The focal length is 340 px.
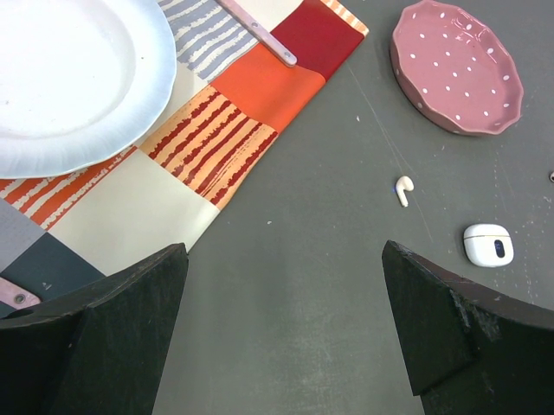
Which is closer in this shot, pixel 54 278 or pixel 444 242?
pixel 54 278

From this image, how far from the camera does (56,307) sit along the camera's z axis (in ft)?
0.26

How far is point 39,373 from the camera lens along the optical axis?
0.06 metres

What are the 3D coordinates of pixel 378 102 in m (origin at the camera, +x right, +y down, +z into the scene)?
(0.111, -0.121, 0.384)

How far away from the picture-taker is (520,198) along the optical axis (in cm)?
41.0

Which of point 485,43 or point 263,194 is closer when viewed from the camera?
point 263,194

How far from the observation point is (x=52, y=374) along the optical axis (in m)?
0.07

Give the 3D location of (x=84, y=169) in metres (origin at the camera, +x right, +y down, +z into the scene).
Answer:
(-0.153, -0.030, 0.261)

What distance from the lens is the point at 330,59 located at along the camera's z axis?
0.37 meters

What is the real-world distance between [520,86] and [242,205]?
1.342ft

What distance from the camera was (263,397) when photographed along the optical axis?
10.09 inches

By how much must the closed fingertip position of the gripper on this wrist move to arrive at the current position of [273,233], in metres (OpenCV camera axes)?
(-0.008, 0.003, 0.149)

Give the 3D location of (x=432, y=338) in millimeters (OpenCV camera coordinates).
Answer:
(45, 39, 99)

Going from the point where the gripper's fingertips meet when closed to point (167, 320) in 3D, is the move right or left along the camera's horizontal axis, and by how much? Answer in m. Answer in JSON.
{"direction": "left", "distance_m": 0.044}

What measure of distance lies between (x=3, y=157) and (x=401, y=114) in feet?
1.22

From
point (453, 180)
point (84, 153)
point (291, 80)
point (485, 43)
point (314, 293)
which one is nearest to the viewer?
point (84, 153)

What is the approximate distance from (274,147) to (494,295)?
25.6 centimetres

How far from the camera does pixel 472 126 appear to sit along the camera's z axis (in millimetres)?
408

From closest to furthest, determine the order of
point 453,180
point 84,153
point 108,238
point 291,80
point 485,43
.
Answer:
point 84,153, point 108,238, point 291,80, point 453,180, point 485,43

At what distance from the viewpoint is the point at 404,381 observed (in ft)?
0.97

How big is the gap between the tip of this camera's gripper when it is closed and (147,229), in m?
0.15

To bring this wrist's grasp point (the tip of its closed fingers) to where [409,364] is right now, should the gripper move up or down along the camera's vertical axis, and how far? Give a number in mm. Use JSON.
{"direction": "down", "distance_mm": 36}

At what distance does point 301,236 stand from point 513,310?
230mm

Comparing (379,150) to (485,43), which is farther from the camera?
(485,43)

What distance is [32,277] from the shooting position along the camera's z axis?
231 millimetres

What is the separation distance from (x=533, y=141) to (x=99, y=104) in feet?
1.71

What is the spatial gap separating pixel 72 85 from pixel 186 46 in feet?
0.36
